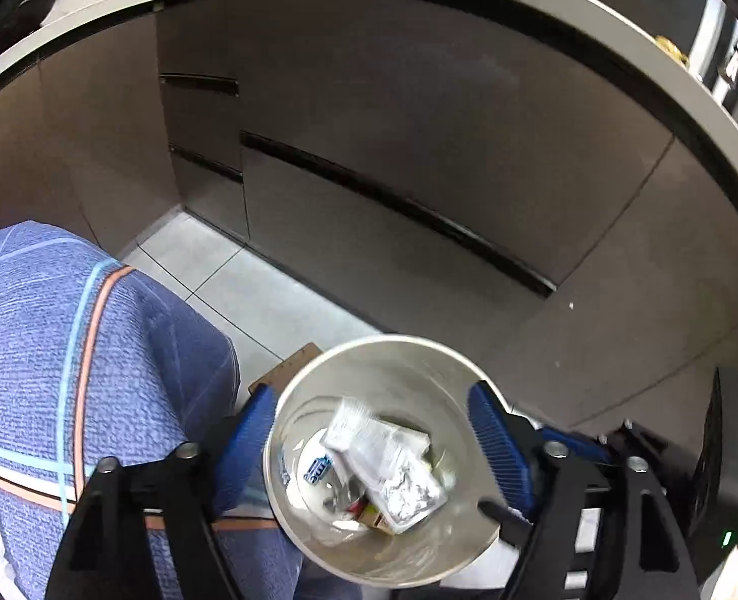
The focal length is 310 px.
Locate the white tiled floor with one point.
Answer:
[261, 295]

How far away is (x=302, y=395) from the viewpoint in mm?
223

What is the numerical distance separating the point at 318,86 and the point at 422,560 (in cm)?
59.7

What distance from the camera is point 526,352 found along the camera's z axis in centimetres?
55.8

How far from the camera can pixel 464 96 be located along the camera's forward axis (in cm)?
31.4

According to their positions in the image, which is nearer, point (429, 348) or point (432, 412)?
point (429, 348)

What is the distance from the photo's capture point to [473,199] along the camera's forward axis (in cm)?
41.4

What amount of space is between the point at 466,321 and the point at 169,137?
0.94m

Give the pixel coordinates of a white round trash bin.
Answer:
(382, 355)

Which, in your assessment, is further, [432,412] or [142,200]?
[142,200]

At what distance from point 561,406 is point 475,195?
1.771 ft

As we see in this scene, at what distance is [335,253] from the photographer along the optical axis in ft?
2.18

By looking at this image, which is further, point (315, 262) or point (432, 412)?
point (315, 262)

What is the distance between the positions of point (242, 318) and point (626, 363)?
86.5cm

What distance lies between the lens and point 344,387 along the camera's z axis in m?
0.27

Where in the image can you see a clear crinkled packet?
(387,456)

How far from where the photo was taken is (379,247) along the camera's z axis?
1.927 ft

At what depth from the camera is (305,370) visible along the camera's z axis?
214 millimetres

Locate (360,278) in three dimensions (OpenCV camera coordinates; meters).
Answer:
(-0.020, -0.047, 0.683)

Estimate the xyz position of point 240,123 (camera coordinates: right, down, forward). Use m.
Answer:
(-0.267, -0.366, 0.528)
